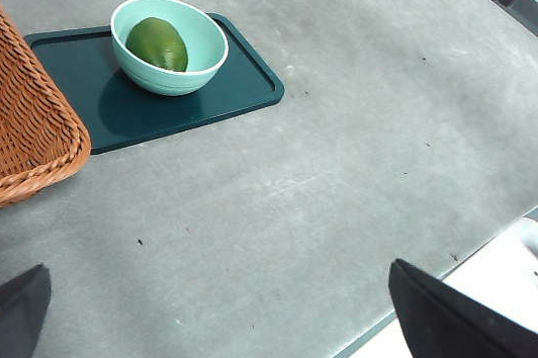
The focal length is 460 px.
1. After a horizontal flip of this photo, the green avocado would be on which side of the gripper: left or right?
right
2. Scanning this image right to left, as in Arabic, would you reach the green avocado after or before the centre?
after
